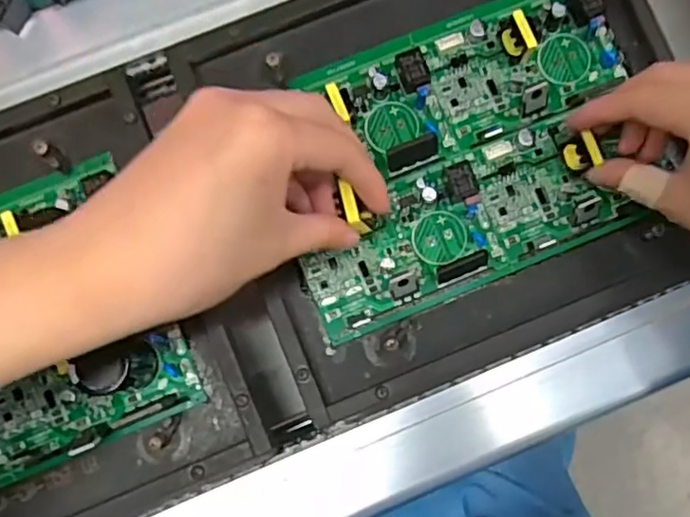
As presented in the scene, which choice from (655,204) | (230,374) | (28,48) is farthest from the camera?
(28,48)

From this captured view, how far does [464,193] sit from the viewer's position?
0.350 m

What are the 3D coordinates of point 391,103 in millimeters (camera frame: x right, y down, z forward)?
(28, -89, 373)

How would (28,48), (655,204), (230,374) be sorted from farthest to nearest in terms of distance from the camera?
(28,48), (230,374), (655,204)

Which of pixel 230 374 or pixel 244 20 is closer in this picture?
pixel 230 374

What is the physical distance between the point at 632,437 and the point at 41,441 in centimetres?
94.6

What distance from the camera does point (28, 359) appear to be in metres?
0.224

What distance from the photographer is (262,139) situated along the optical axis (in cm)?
24.1

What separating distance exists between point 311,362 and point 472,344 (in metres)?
0.090

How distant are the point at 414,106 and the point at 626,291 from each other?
16.2 cm

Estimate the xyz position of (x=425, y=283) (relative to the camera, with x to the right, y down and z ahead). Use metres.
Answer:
(0.046, 0.014, 0.356)

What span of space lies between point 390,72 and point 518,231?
120 millimetres

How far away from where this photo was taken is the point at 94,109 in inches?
14.88

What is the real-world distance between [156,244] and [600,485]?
988mm

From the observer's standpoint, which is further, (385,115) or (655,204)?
(385,115)

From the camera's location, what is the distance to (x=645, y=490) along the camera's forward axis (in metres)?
1.018

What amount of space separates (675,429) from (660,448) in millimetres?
41

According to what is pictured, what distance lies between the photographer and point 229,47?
37.9cm

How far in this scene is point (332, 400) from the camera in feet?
1.142

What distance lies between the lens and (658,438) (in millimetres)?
1019

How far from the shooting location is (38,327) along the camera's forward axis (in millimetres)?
224

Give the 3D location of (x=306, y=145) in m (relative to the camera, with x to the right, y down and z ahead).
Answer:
(-0.015, -0.045, 0.257)

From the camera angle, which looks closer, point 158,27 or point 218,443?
point 218,443
